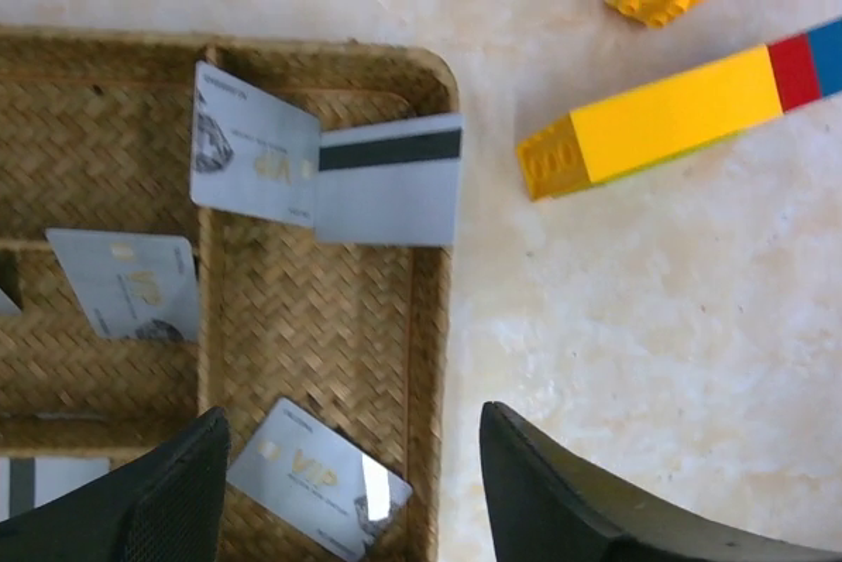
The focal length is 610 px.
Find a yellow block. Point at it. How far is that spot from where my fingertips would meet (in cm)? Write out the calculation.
Where the fingertips would meet: at (358, 418), depth: about 14.9 cm
Yellow block: at (715, 99), depth: about 26.4 cm
Forward = object depth - fingertip depth = 26.4 - 14.9 = 11.5 cm
Right of the fingertips: about 15.7 cm
Down from the fingertips: about -12.4 cm
Total distance = sqrt(forward^2 + right^2 + down^2) = sqrt(11.5^2 + 15.7^2 + (-12.4)^2) = 23.1 cm
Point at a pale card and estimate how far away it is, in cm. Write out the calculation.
Pixel: (254, 134)
Edge pixels: (250, 215), (259, 89)
Size in pixels = sqrt((259 - 250)^2 + (215 - 89)^2) = 126 px
Actual size: about 5.5 cm
Distance from the camera = focal length * actual size / size in pixels = 610 * 5.5 / 126 = 26.6 cm
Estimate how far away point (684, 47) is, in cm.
32.7
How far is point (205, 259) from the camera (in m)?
0.248
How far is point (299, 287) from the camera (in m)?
0.313
